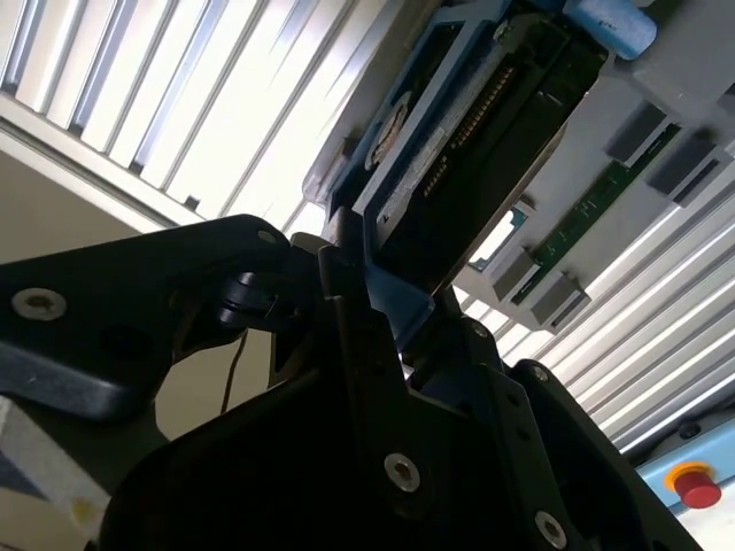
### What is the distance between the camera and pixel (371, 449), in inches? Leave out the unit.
2.6

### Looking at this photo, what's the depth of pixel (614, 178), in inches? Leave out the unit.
10.5

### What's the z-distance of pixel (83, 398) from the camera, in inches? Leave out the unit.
2.4

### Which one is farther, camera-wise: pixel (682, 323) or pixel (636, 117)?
pixel (682, 323)

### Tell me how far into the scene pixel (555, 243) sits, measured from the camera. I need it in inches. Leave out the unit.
11.4

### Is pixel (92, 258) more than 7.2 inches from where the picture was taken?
no

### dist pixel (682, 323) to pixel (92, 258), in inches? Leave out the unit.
15.4

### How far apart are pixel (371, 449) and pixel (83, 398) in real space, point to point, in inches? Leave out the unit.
1.6

